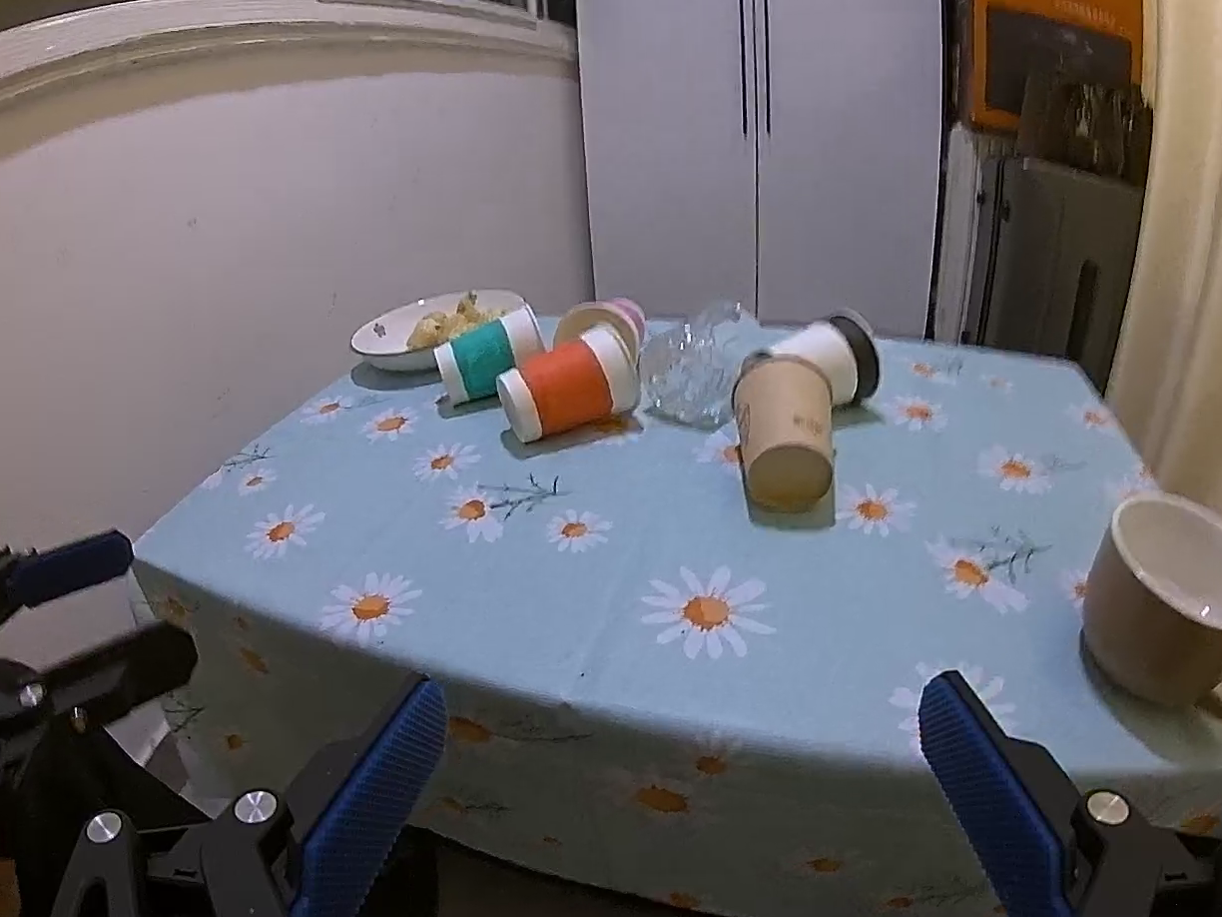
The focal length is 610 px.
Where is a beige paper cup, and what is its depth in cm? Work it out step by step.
Pixel: (783, 395)
Opposite edges: (740, 435), (831, 432)
Size in the image = √((831 - 740)² + (435 - 432)²) = 91 px
Physical size ≈ 5.4 cm
Depth = focal length × physical size / size in the image = 610 × 5.4 / 91 = 36.2 cm
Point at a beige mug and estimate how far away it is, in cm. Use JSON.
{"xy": [1154, 643], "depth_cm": 20.4}
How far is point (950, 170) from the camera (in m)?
1.326
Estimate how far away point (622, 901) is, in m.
0.545
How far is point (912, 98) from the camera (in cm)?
126.0
